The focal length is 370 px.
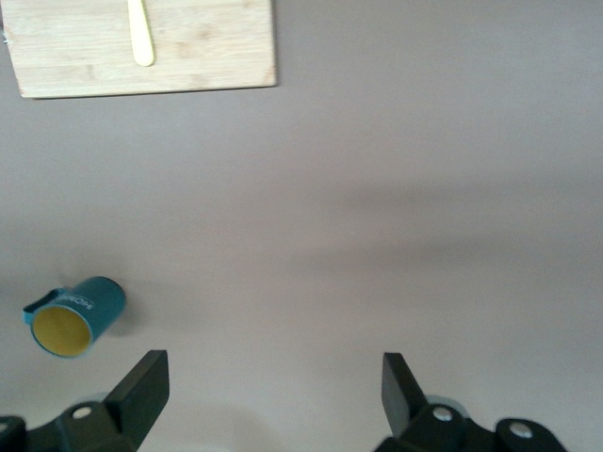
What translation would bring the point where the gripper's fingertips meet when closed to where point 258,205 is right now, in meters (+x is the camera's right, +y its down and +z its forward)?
(-0.054, -0.091, 0.357)

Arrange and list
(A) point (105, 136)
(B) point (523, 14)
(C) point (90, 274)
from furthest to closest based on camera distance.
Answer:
(C) point (90, 274) > (A) point (105, 136) > (B) point (523, 14)

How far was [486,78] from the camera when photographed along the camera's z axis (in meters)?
0.464

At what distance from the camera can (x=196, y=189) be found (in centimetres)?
51.6

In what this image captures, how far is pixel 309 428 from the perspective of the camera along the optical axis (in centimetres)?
62.9

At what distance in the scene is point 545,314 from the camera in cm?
55.5

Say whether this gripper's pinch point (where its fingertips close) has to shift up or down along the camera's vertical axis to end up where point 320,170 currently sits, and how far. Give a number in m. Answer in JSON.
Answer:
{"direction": "up", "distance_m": 0.138}

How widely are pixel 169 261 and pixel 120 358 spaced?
0.659 ft

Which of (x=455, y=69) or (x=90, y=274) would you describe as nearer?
(x=455, y=69)

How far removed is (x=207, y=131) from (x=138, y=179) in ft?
0.401

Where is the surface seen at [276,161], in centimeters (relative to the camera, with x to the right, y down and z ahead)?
(-3.8, -9.1, 50.2)

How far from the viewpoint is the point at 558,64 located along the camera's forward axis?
457 millimetres

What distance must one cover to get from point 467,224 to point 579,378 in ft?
1.093

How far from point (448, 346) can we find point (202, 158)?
18.56 inches

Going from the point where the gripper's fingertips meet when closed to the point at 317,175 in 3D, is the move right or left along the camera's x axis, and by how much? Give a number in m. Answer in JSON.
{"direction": "right", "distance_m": 0.029}

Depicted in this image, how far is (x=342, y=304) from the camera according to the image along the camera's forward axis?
0.560 metres

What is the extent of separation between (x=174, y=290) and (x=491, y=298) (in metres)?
0.484

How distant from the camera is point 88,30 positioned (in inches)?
17.84

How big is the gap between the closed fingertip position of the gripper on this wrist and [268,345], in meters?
0.442

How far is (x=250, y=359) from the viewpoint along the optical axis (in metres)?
0.592

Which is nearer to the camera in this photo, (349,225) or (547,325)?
(349,225)

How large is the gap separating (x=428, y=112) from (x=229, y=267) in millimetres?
355

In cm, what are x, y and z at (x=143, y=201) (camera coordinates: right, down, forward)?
(-23.1, -3.8, 52.3)

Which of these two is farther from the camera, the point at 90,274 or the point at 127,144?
the point at 90,274

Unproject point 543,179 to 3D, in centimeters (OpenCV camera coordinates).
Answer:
(33.0, -6.6, 49.8)

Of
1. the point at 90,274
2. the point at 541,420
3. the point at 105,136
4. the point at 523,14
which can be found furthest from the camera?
the point at 541,420

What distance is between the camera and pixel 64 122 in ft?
1.626
